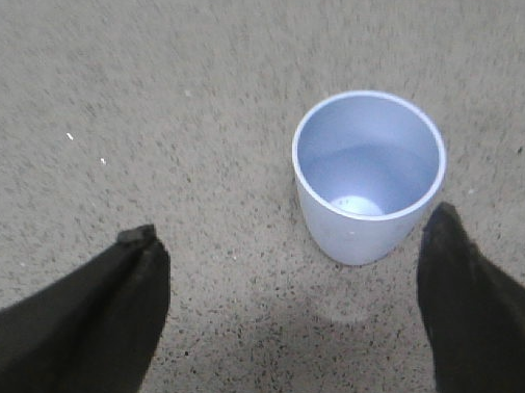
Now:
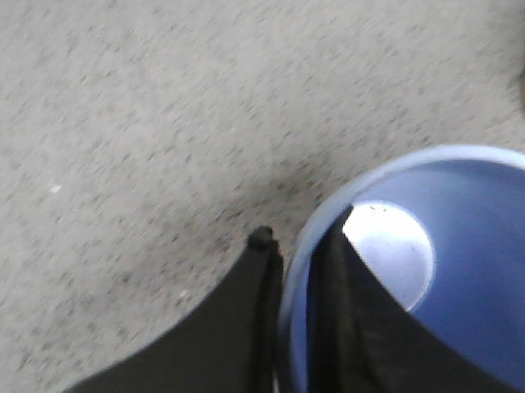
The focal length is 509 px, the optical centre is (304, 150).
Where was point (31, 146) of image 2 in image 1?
[315, 68]
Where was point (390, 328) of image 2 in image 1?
on the gripper
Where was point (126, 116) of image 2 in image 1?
[376, 64]
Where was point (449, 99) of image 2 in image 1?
out of view
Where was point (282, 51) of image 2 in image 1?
[487, 48]
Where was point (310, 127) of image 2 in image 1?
[502, 94]
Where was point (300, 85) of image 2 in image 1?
[498, 70]
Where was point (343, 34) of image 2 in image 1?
out of view
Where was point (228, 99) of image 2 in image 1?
[445, 67]
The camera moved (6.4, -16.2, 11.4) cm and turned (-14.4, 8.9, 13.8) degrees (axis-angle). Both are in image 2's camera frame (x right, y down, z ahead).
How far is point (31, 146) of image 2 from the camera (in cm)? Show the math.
In image 1: (315, 68)
Lens distortion: small
Without the rotation = (315, 68) rotated by (14.4, -8.9, -13.8) degrees = (195, -63)
Parallax in y = -63 - 146 = -209 px
Pixels from centre = -63 - 150 = -213 px
Depth = (focal length × move down - pixels from centre × move ahead) / parallax = (509 × (-16.2) - (-213) × 11.4) / (-209) = (-8245.8 - (-2428.2)) / (-209) = -5817.6 / (-209) = 27.8 cm
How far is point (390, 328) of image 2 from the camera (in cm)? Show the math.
In image 1: it moves with the camera, so can't triangulate
Estimated depth ≈ 8.0 cm
